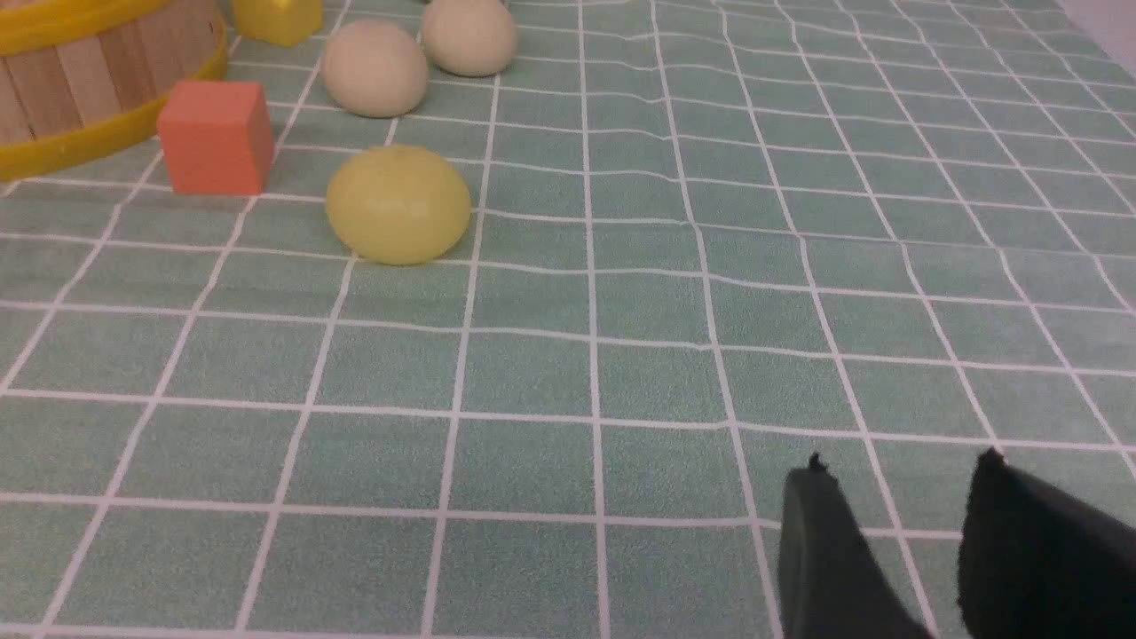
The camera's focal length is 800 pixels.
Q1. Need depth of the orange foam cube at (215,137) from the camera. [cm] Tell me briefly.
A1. Looks like 32.9 centimeters.

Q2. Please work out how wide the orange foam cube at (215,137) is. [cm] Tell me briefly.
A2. Best guess: 4.6 centimeters.

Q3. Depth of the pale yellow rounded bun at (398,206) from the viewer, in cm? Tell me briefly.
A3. I'd estimate 30.5 centimeters.

